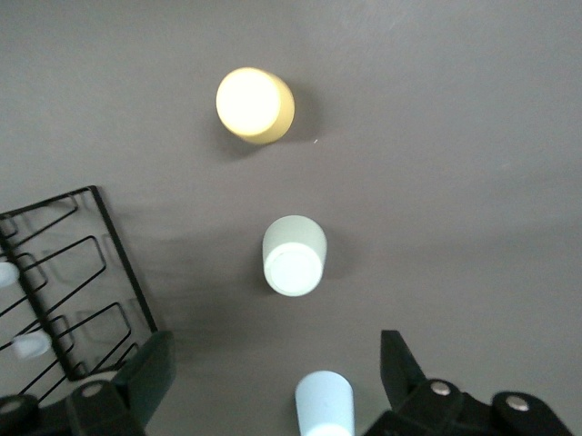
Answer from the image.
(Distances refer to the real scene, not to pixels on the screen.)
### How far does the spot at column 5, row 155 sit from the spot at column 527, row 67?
Looks like 594 mm.

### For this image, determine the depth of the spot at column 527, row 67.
381 mm or so.

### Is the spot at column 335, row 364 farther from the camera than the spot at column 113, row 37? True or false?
True.

